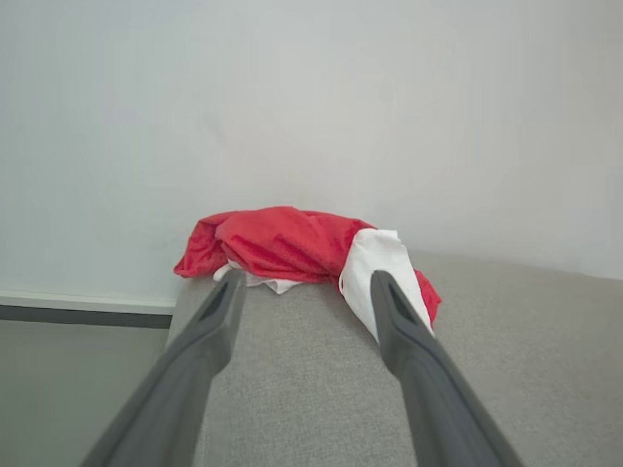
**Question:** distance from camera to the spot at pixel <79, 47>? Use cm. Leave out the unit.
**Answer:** 40.9

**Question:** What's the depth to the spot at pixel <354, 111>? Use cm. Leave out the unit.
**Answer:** 52.0

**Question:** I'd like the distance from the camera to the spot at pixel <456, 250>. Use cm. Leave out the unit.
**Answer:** 71.4

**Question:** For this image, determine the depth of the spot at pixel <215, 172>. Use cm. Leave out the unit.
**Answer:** 52.7

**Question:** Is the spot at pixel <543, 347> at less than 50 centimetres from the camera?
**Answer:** Yes

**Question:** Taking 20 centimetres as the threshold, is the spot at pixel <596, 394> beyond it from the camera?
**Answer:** Yes

